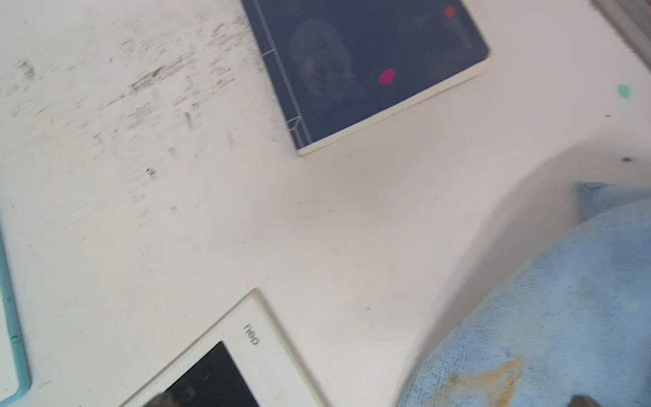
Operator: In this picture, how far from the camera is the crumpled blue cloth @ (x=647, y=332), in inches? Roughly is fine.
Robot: About 7 in from the camera.
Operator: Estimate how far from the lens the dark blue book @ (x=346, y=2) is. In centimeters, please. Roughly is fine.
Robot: Looks like 25 cm.
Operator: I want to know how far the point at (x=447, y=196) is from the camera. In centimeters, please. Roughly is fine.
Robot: I'd say 22 cm.
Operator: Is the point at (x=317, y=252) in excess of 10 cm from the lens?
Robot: yes
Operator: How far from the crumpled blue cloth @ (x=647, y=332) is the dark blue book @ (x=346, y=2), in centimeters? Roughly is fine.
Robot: It's about 25 cm.
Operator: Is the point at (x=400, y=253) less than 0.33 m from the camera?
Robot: yes
